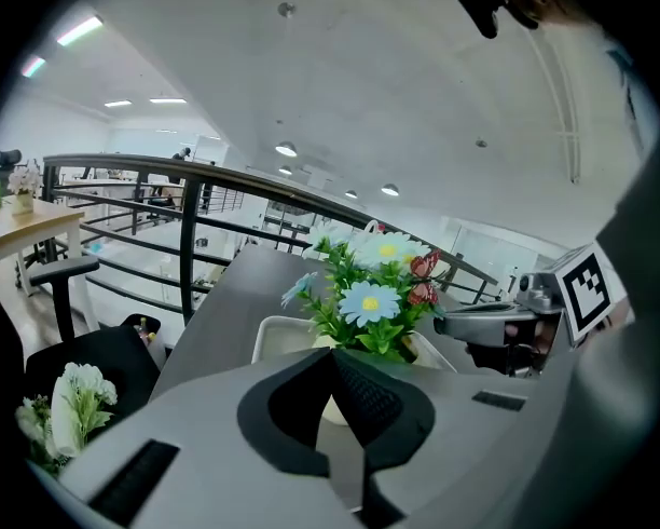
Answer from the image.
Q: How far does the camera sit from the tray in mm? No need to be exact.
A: 213 millimeters
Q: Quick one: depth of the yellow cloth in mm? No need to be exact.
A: not in frame
